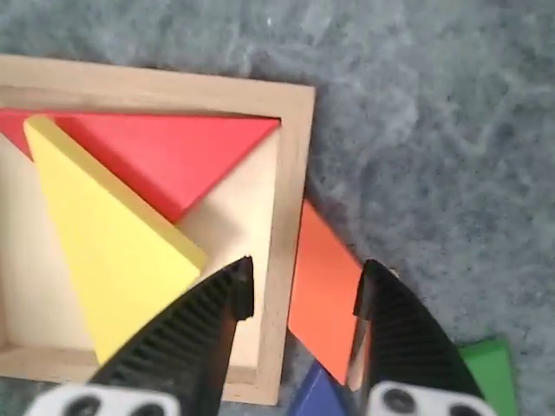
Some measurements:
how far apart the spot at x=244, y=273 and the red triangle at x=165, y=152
About 0.050 m, straight-line.
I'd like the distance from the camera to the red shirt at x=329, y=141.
I don't see any red shirt in this image.
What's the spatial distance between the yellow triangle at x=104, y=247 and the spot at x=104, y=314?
Looks like 0.029 m.
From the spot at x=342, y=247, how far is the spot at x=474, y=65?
I'd say 0.074 m.
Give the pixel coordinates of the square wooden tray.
x=290, y=165
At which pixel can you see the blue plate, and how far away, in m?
I can't tell, because I don't see any blue plate.
